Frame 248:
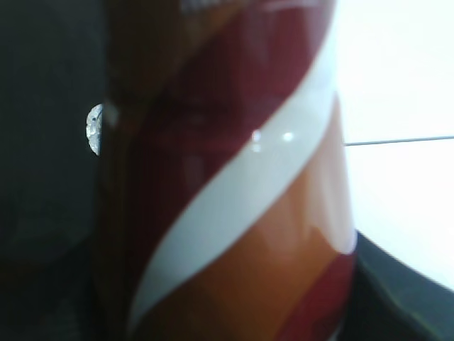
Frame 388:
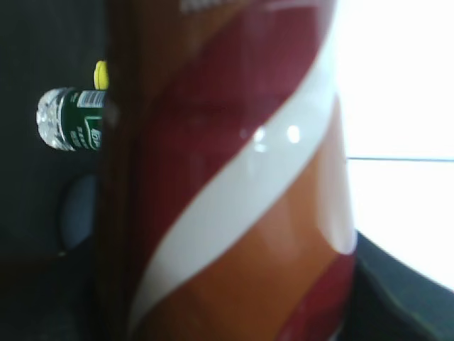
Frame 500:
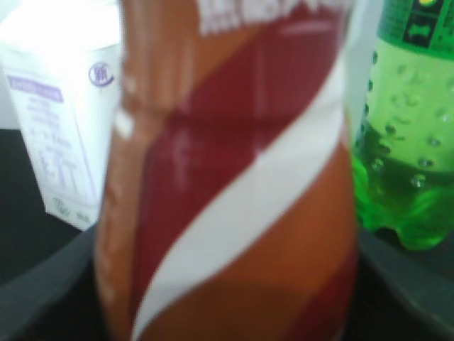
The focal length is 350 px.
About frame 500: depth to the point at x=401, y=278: 7cm.
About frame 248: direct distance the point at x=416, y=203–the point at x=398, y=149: 7cm.
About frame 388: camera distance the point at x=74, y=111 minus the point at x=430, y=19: -25cm.
